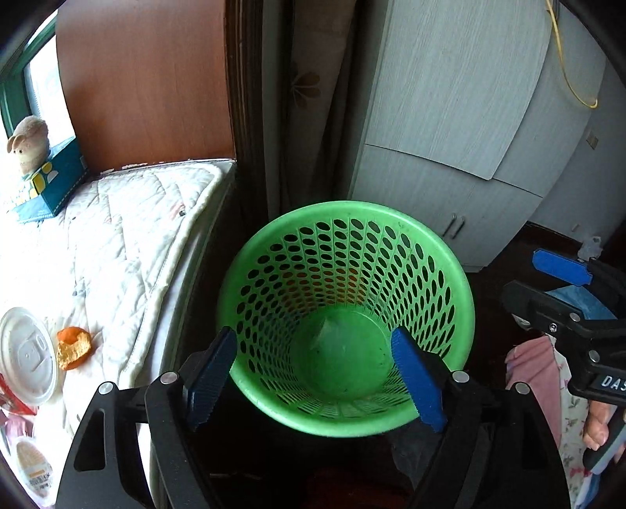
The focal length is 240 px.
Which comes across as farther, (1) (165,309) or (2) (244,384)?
(2) (244,384)

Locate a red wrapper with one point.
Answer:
(12, 396)

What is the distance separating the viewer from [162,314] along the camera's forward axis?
0.541 feet

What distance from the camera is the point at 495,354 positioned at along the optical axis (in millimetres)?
628

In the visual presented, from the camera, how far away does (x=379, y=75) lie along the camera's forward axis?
33.9cm

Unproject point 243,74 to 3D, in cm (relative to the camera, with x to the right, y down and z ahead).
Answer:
(-7.7, -21.7, 19.9)

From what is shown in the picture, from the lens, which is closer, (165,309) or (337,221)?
(165,309)

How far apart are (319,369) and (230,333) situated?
34.9cm

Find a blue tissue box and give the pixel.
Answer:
[58, 176]

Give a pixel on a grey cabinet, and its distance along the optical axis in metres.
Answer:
(449, 156), 0.460 metres

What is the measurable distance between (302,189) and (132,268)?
2.018ft

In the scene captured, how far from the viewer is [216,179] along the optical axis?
24.4cm

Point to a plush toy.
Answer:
(29, 142)

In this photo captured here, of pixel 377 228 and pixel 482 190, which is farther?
pixel 482 190

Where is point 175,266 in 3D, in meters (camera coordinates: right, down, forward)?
(-0.119, 0.000, 0.186)

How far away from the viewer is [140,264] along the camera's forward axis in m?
0.180

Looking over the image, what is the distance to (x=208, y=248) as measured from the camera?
0.751 ft

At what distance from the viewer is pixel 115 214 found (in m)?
0.216

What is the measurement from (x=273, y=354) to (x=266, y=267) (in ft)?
0.418

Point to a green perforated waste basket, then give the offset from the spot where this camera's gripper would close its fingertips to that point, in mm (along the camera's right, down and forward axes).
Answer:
(449, 274), offset (157, -26, 113)

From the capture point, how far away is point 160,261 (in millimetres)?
183

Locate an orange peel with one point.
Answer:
(74,348)

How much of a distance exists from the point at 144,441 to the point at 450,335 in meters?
0.299
